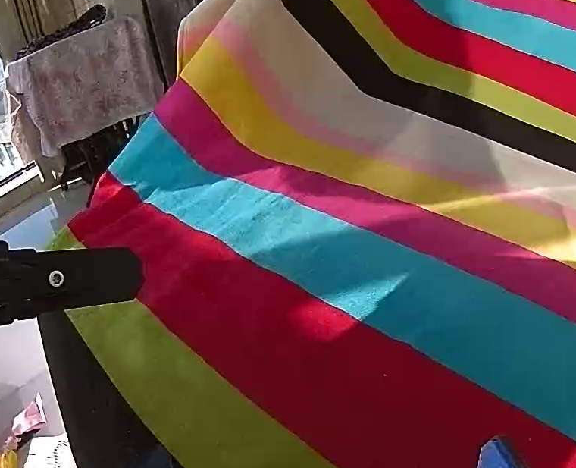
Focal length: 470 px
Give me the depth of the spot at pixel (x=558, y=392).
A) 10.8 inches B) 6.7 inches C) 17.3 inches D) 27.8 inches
B
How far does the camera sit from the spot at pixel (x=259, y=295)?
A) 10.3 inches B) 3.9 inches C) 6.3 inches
A
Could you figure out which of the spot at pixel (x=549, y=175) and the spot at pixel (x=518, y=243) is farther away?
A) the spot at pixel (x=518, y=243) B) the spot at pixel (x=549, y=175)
B
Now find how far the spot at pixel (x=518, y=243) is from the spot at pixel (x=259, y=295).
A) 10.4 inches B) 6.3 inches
B
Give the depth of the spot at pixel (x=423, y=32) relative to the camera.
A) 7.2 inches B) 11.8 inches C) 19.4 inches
C
